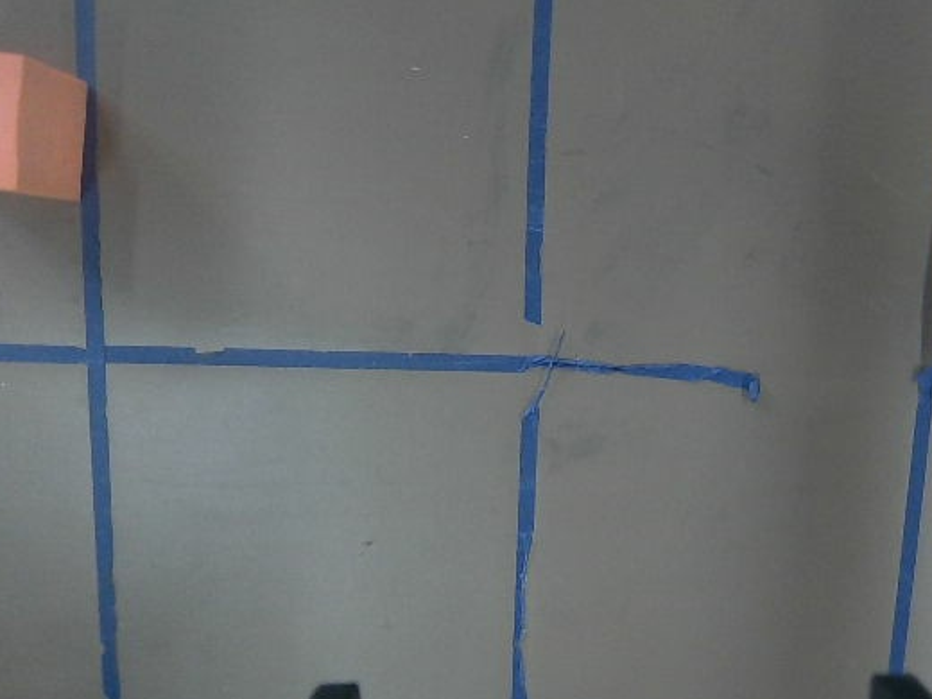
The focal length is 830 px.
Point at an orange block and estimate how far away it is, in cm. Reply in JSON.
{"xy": [29, 108], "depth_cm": 39.5}
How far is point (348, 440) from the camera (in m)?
0.481
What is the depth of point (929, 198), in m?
0.481
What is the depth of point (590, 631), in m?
0.510
